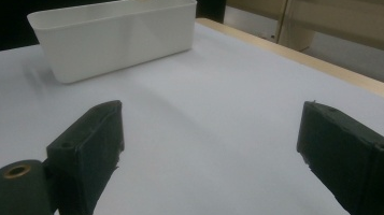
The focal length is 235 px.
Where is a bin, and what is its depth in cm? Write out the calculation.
Location: (117, 33)
Endpoints: (43, 48), (192, 28)
Size in pixels = √((192 - 43)² + (48 - 28)²) = 150 px
Physical size ≈ 25.2 cm
Distance = focal length · physical size / size in pixels = 235 · 25.2 / 150 = 39.5 cm
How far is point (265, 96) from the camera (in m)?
0.352
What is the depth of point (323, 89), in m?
0.367
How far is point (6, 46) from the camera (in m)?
0.800
